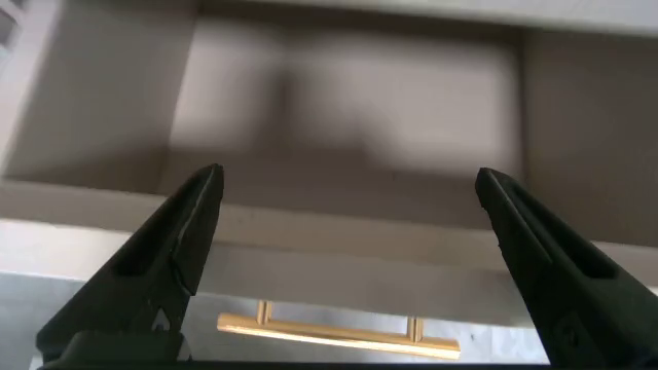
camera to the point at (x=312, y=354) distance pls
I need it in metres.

Its depth is about 0.605 m.

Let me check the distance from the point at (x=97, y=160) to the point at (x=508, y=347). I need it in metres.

Roughly 0.684 m.

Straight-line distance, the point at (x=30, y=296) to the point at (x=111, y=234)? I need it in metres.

0.689 m

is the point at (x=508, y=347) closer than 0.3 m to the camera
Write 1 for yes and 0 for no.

0

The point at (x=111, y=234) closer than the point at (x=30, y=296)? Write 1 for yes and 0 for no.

1

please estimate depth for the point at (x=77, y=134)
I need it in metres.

Close to 0.218 m.

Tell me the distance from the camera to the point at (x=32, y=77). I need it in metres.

It's about 0.181 m away.

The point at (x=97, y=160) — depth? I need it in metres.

Close to 0.231 m.

